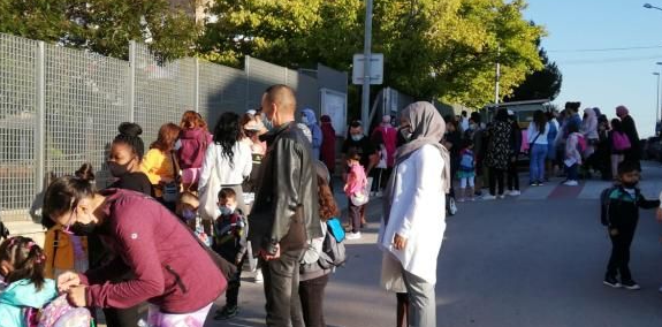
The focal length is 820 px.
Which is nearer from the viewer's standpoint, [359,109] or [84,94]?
[84,94]

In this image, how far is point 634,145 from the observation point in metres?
16.6

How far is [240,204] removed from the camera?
7.24 m

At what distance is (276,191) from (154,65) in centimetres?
853

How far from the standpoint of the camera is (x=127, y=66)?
11863 mm

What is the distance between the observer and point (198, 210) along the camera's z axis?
7.33 m

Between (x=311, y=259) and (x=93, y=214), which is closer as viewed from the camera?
(x=93, y=214)

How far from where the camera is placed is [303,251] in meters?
4.82

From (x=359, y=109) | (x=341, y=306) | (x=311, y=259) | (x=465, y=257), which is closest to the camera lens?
(x=311, y=259)

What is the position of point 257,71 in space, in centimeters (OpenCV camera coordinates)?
(-150, -185, 1670)

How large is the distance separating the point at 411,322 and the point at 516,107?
2088 centimetres

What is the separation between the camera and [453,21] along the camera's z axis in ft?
87.3

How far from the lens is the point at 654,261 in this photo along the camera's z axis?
9314 millimetres

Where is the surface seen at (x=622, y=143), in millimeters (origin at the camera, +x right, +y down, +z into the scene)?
(5722, -389, 16484)

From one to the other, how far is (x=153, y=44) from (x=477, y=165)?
6.65 m

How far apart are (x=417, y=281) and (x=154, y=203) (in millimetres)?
2286

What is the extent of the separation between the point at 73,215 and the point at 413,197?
2464mm

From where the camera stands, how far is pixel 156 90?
1266cm

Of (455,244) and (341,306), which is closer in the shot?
(341,306)

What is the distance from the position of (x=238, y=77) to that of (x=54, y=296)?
41.3ft

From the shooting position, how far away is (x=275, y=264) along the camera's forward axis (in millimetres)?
4714

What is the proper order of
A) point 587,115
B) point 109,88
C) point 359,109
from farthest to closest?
point 359,109 > point 587,115 > point 109,88

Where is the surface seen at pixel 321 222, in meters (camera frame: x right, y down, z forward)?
(-0.06, 0.38, 5.25)
